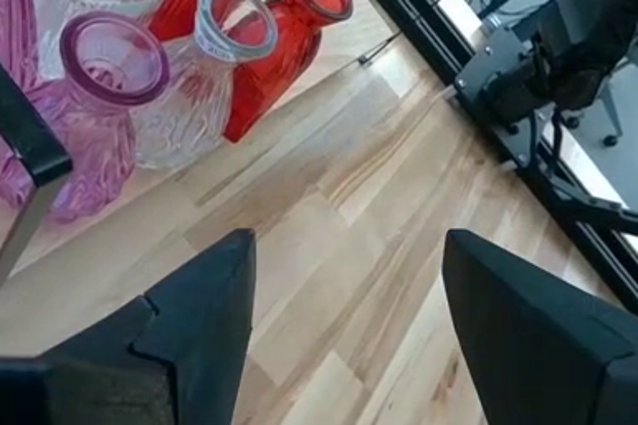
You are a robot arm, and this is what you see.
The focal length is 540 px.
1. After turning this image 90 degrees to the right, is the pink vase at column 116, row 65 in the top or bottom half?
Top.
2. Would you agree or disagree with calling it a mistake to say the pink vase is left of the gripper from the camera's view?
Disagree.
